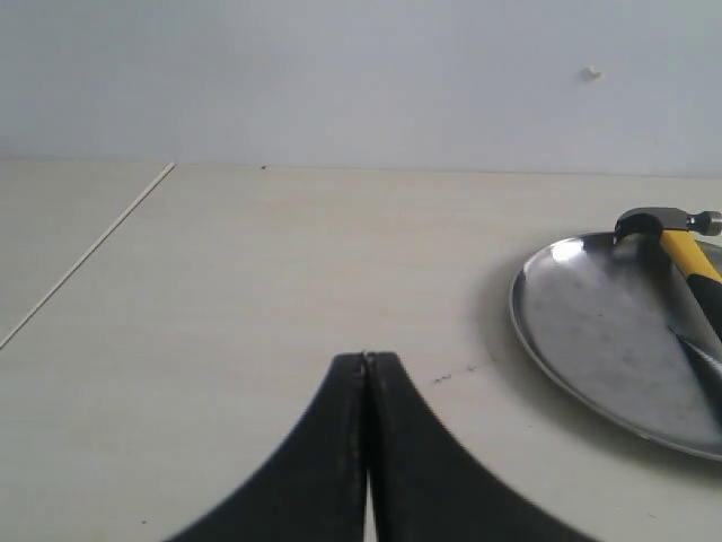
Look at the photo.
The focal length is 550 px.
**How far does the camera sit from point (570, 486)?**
That's 34.1cm.

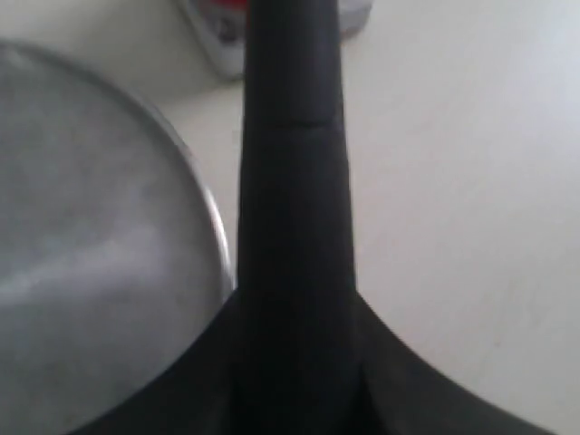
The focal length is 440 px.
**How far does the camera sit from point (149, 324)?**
That's 17.3cm.

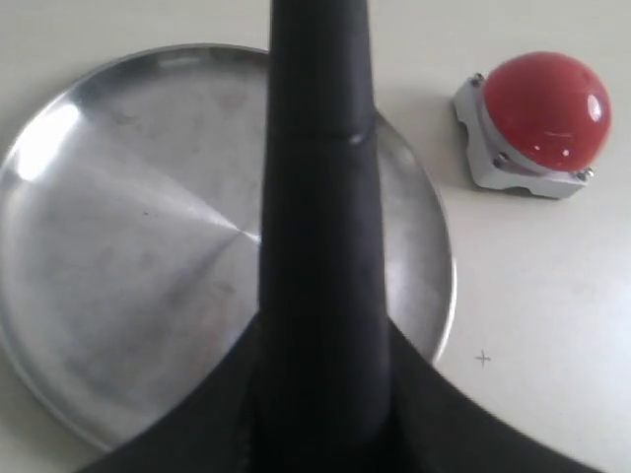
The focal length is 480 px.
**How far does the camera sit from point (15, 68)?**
That's 30.5cm.

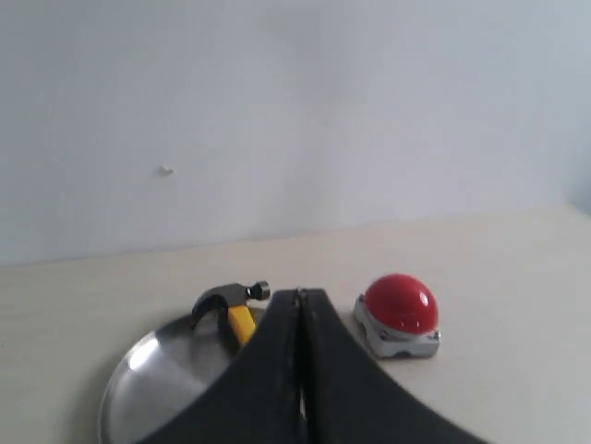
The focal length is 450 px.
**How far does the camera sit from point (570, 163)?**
That's 95.3cm.

